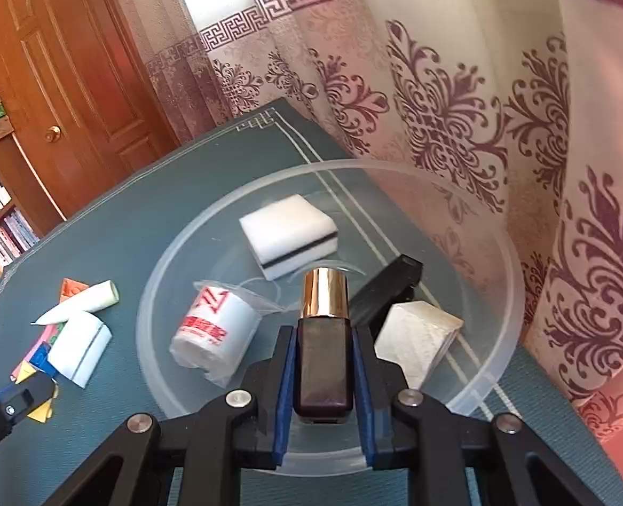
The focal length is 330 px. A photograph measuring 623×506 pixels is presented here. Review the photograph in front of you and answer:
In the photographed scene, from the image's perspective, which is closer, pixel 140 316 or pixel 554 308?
pixel 554 308

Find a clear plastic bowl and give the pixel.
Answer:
(504,345)

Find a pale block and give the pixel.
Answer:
(416,332)

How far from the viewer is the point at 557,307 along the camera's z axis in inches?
4.37

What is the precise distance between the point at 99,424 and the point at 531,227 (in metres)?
0.368

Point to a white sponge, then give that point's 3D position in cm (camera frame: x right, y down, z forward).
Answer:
(288,234), at (-1.5, -1.2, 21.6)

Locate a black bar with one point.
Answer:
(384,289)

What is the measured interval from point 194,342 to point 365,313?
3.46 inches

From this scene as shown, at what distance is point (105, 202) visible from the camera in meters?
0.515

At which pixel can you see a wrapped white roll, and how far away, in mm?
(214, 332), 160 mm

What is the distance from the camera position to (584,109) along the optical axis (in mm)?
61

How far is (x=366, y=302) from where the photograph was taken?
0.163 metres

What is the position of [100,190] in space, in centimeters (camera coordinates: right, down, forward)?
(-96.5, -28.3, 125.7)

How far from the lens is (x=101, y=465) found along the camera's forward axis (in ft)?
0.162

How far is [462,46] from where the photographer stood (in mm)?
123

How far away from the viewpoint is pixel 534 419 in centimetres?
11.6

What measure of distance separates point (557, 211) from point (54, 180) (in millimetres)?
1684

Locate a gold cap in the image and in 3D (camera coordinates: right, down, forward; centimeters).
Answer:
(325, 294), at (0.5, 1.6, 12.5)

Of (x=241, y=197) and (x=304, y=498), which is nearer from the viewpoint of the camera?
(x=304, y=498)

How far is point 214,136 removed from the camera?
1.762 ft

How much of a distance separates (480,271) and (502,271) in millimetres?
25

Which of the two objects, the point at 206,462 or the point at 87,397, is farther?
the point at 87,397

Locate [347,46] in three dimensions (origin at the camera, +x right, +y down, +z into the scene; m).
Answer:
(0.028, -0.168, 0.229)
